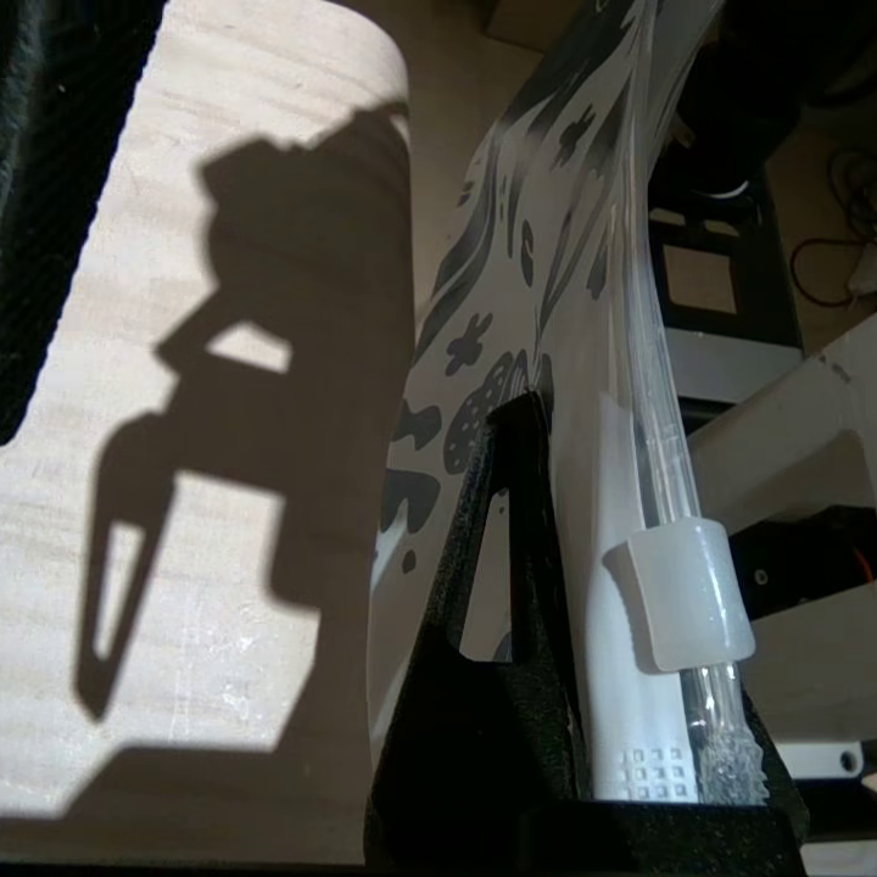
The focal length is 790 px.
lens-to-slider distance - 7 centimetres.
